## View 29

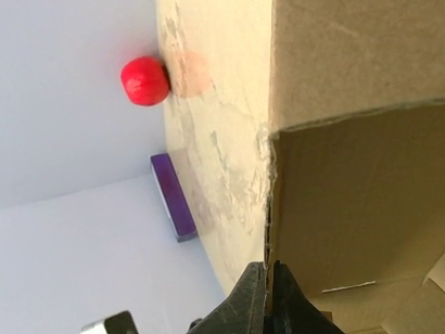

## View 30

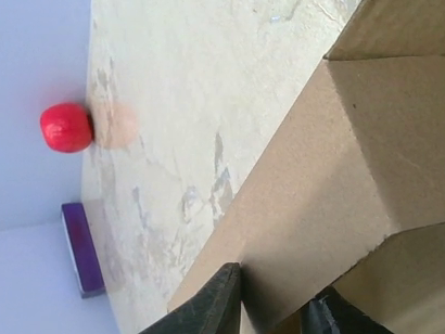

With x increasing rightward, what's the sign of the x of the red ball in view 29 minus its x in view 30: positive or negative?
positive
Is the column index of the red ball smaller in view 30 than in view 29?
yes
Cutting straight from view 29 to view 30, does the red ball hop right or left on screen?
left
